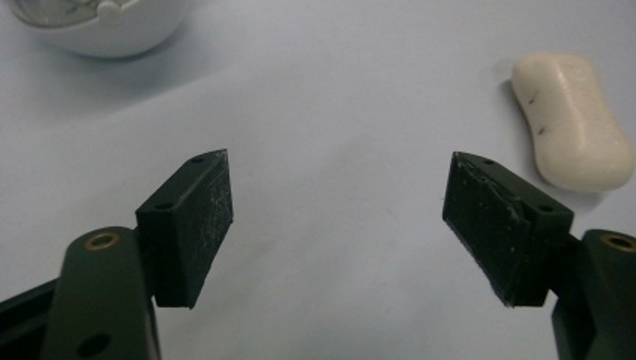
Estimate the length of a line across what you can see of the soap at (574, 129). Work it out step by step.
Real size ≈ 8.7 cm
Edges: (549, 53), (595, 192)
Size in pixels = √((595 - 549)² + (192 - 53)²) = 146 px
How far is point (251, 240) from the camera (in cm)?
15.3
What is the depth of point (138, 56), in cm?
18.5
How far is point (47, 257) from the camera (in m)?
0.136
